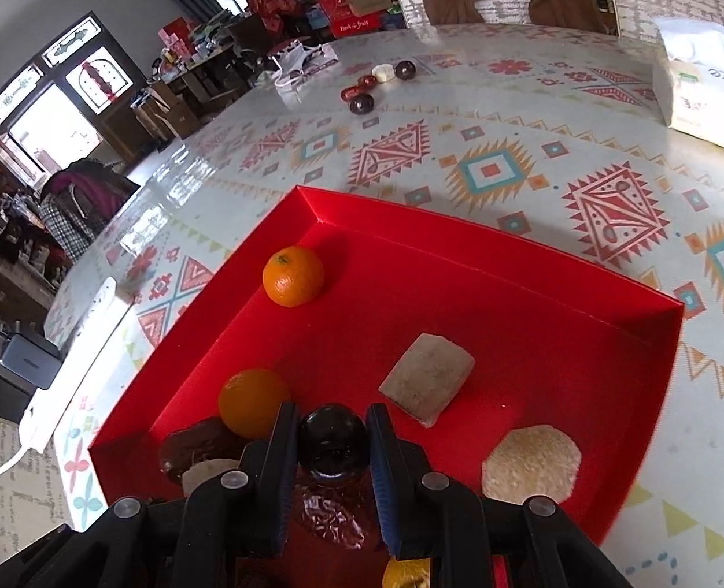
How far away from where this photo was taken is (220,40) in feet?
8.333

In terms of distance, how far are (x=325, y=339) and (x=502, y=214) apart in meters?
0.128

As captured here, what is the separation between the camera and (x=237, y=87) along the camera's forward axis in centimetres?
308.6

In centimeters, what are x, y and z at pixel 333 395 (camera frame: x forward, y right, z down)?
(16.6, -1.3, 4.9)

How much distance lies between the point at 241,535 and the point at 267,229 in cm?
19.3

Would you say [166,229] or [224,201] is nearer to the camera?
[224,201]

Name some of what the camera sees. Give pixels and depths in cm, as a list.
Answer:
- dark round fruit [332, 438]: 10.1 cm
- table [508, 141]: 23.8 cm

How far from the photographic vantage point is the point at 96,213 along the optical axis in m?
0.849

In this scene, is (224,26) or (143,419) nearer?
(143,419)

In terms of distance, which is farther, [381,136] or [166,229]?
[166,229]

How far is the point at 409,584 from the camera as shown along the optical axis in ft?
0.271

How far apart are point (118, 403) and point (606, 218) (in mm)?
313

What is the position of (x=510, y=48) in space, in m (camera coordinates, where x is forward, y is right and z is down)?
(0.351, 0.200, -0.321)

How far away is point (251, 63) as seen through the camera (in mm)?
2721

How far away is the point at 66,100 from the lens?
2839 mm

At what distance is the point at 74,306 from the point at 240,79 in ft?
11.467

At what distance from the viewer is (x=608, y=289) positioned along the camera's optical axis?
0.121 m

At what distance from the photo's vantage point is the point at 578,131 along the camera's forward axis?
218 millimetres
